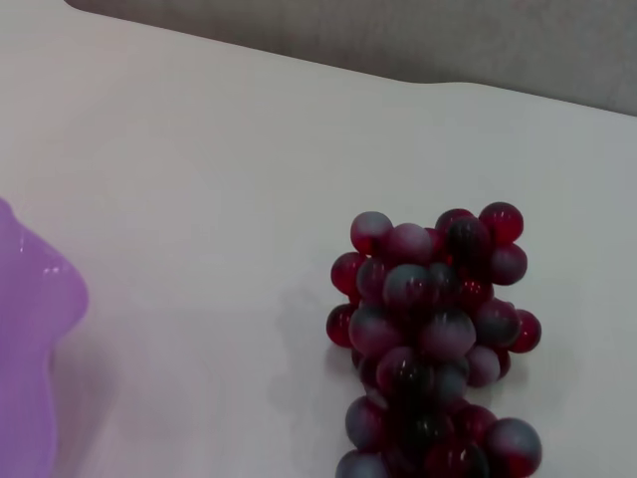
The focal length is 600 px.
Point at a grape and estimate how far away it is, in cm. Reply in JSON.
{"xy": [503, 218], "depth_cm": 24.9}
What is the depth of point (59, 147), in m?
0.378
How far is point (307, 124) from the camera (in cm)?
42.1
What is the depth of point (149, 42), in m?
0.505
